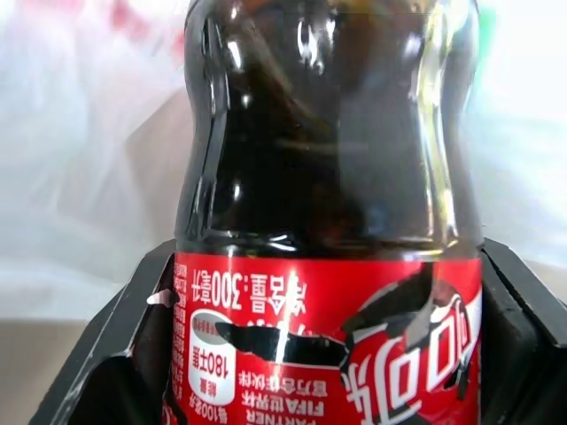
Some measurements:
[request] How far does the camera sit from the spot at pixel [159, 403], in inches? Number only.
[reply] 2.6
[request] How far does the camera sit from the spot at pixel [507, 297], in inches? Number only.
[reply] 2.6
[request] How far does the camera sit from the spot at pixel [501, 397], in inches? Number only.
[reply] 2.5
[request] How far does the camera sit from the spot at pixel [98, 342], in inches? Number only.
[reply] 2.4
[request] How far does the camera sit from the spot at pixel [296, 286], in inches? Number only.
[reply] 2.2
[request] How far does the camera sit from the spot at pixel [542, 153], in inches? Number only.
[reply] 6.8
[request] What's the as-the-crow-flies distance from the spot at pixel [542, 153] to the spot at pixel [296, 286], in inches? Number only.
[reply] 7.0
